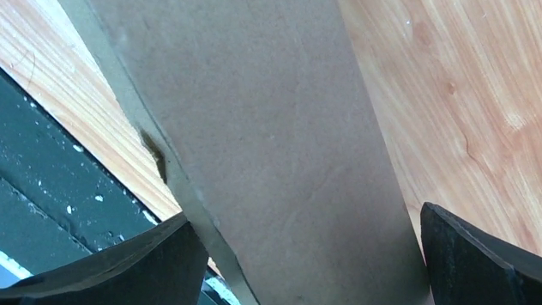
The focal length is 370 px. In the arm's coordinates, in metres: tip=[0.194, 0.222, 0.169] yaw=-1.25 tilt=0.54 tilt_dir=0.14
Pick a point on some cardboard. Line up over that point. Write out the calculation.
Cardboard: pixel (216, 40)
Spot straight below the gripper: (300, 212)
Offset right in the image: about -0.021 m
Offset up in the image: about 0.067 m
Image right, in the arm's axes = (cos(yaw), sin(yaw)) = (cos(-1.25), sin(-1.25)) = (0.315, -0.949)
Image up, in the arm's axes = (-sin(yaw), cos(yaw)) = (0.949, 0.315)
Move = offset right * image right + offset up * image up = -0.021 * (0.315, -0.949) + 0.067 * (0.949, 0.315) = (0.057, 0.041) m
Target = tip + move = (0.194, 0.222) + (0.057, 0.041) = (0.251, 0.263) m
Length of the move = sqrt(0.057^2 + 0.041^2) = 0.070 m
Lined up already (within 0.02 m)? 0.070 >= 0.02, so no
